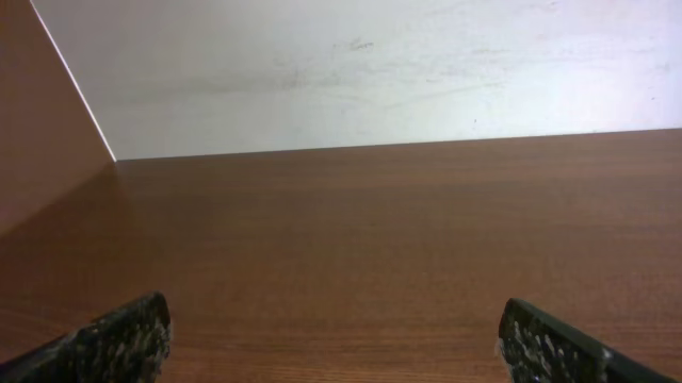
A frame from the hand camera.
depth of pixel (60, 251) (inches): 17.3
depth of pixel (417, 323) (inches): 11.5
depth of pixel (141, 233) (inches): 18.0
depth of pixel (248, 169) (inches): 23.4
